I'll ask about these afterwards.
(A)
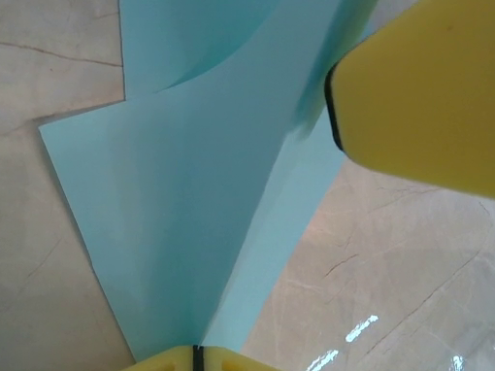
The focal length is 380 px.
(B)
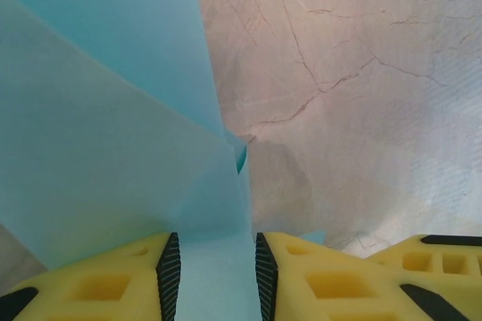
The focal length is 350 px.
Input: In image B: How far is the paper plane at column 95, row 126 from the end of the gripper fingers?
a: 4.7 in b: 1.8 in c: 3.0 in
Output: b
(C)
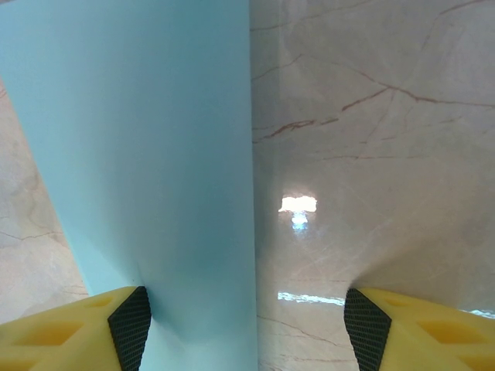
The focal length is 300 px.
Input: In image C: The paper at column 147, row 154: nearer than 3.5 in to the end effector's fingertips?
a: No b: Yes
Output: b
